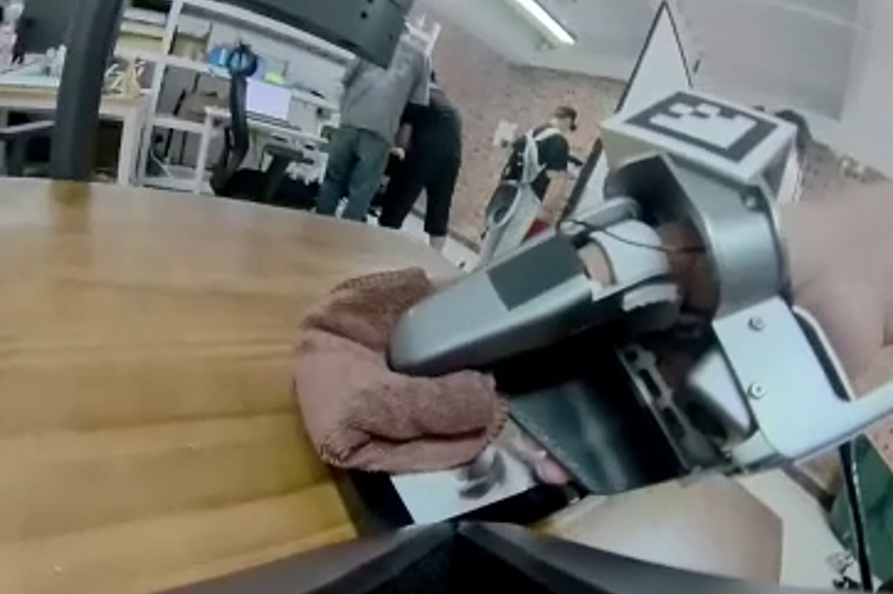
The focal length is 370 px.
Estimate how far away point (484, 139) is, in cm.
404.9
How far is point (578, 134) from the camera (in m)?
3.285
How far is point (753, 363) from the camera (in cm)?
9.2
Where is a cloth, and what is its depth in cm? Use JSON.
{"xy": [393, 385], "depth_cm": 12.9}
